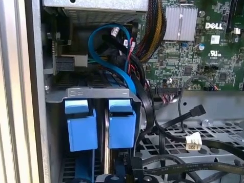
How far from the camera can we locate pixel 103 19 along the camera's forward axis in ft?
0.531

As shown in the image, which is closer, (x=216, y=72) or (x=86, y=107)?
(x=86, y=107)

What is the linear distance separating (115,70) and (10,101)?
17.9 centimetres

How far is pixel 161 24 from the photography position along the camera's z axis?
0.202 m

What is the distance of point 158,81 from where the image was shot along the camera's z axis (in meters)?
0.294

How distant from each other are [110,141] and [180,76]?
7.23 inches

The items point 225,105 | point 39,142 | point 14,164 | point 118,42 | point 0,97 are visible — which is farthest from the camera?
point 225,105

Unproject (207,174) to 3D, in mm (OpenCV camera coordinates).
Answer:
(103, 101, 245)

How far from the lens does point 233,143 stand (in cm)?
27.9

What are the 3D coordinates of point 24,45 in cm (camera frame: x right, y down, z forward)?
(-13.2, -6.2, 27.0)

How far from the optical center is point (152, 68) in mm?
288

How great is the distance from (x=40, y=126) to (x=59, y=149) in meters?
0.102

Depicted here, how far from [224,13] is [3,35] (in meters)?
0.298

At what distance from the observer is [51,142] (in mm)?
157

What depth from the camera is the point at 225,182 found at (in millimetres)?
245

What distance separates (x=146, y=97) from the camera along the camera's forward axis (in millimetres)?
191

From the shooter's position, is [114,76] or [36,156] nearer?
[114,76]

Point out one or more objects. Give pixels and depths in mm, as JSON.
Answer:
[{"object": "disk", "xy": [120, 126], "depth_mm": 152}]
